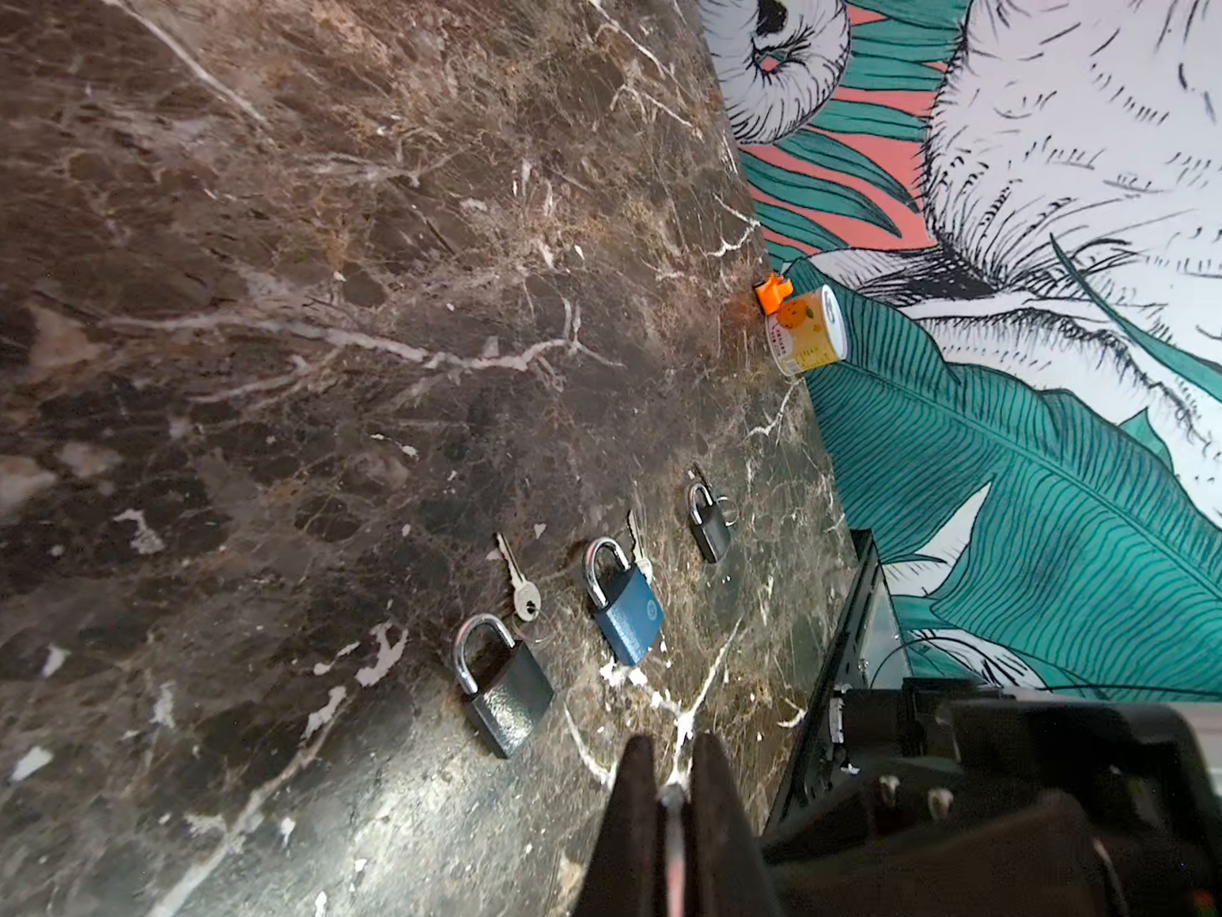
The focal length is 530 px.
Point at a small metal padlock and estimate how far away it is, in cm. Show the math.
Location: (505, 706)
Opposite edges: (464, 621), (529, 735)
Apparent size = √((529 − 464)² + (735 − 621)²) = 131 px
Physical size ≈ 5.1 cm
Distance from the camera = focal length × physical size / apparent size = 530 × 5.1 / 131 = 20.6 cm
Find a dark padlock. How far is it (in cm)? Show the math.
Location: (705, 516)
Opposite edges: (692, 484), (722, 558)
Apparent size = √((722 − 692)² + (558 − 484)²) = 80 px
Physical size ≈ 5.3 cm
Distance from the camera = focal length × physical size / apparent size = 530 × 5.3 / 80 = 35.1 cm
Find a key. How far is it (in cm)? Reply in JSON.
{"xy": [526, 595], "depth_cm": 23.9}
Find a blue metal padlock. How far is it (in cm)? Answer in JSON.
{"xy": [626, 611], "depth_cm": 27.6}
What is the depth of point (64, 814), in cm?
12.2
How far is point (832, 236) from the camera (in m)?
0.66
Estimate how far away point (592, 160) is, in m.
0.35
